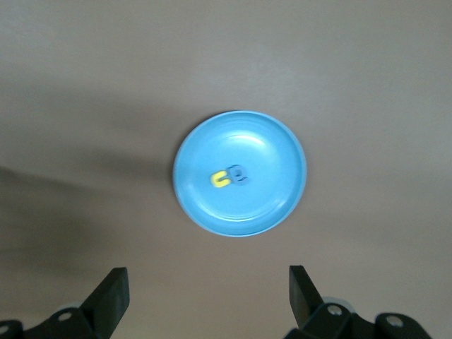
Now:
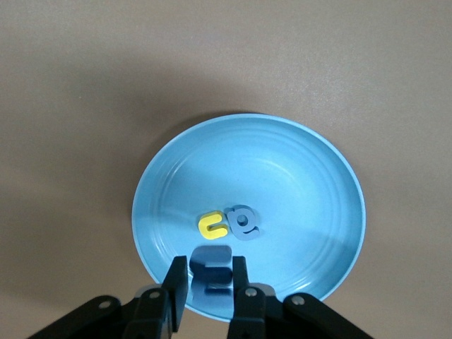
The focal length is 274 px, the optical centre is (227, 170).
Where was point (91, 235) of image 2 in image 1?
[146, 199]
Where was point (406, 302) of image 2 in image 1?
[339, 211]
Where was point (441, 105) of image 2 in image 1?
[333, 95]
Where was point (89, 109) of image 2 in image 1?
[141, 120]
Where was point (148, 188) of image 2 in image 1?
[182, 161]
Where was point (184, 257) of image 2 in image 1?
on the gripper
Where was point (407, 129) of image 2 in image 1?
[319, 109]
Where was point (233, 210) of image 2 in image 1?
[231, 168]
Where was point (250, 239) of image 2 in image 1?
[243, 184]
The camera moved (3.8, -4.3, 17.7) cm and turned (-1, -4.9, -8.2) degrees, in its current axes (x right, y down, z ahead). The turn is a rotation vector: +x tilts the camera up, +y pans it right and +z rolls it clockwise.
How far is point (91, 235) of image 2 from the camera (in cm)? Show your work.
In image 1: (146, 199)
Lens distortion: small
With the camera's turn undone = (146, 199) rotated by (1, 4.9, 8.2) degrees = (168, 184)
Disparity in x = 168 - 91 = 77 px
Pixels from centre = 168 - 227 = -59 px
Depth = (focal length · move right - pixels from centre · move ahead) / disparity = (274 · 3.8 - (-59) · 17.7) / 77 = (1041.2 - (-1044.3)) / 77 = 2085.5 / 77 = 27.1 cm
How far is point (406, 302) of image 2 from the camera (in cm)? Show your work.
In image 1: (339, 211)
Lens distortion: small
With the camera's turn undone = (339, 211) rotated by (1, 4.9, 8.2) degrees = (360, 225)
Disparity in y = 225 - 302 = -77 px
Pixels from centre = 225 - 170 = 55 px
Depth = (focal length · move down - pixels from centre · move ahead) / disparity = (274 · (-4.3) - 55 · 17.7) / (-77) = (-1178.2 - 973.5) / (-77) = -2151.7 / (-77) = 27.9 cm
